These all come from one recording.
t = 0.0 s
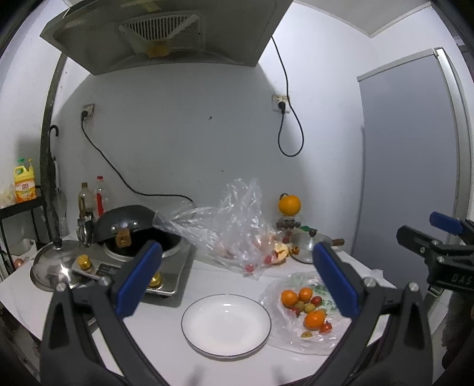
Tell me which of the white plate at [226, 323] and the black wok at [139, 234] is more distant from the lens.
Ranking the white plate at [226, 323] and the black wok at [139, 234] by depth, the farther comes out as the black wok.

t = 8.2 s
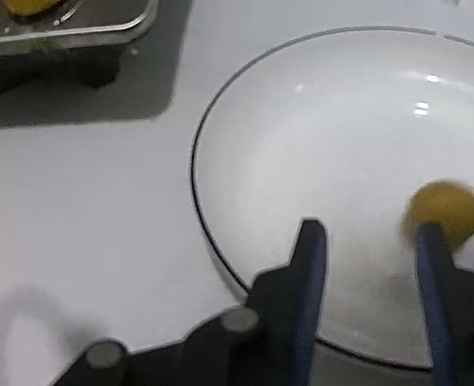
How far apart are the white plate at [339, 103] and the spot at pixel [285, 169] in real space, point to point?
The actual distance between the white plate at [339, 103] and the spot at pixel [285, 169] is close to 4.8 cm.

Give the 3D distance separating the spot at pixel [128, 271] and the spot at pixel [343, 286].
The distance separating the spot at pixel [128, 271] and the spot at pixel [343, 286] is roughly 8.1 cm.

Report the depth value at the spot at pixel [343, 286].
Looking through the camera, the spot at pixel [343, 286] is about 15.0 cm away.

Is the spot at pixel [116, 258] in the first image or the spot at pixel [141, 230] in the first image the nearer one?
Between the spot at pixel [141, 230] in the first image and the spot at pixel [116, 258] in the first image, the nearer to the camera turns out to be the spot at pixel [116, 258] in the first image.

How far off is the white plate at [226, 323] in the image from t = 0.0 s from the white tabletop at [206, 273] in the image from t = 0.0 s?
In the real scene, the white tabletop at [206, 273] in the image from t = 0.0 s and the white plate at [226, 323] in the image from t = 0.0 s are separated by 21.7 cm, point to point.

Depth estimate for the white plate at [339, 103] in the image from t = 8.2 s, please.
The photo places the white plate at [339, 103] in the image from t = 8.2 s at a depth of 20.9 cm.

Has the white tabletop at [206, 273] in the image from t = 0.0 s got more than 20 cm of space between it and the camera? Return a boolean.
True

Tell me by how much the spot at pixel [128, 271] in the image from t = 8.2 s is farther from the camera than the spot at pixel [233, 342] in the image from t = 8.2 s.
The camera's distance to the spot at pixel [128, 271] in the image from t = 8.2 s is greater than its distance to the spot at pixel [233, 342] in the image from t = 8.2 s by 9.2 cm.

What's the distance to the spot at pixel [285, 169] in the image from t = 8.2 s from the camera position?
The spot at pixel [285, 169] in the image from t = 8.2 s is at a depth of 18.8 cm.

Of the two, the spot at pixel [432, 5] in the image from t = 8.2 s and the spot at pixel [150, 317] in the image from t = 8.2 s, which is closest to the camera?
Of the two, the spot at pixel [432, 5] in the image from t = 8.2 s and the spot at pixel [150, 317] in the image from t = 8.2 s, the one nearest the camera is the spot at pixel [150, 317] in the image from t = 8.2 s.

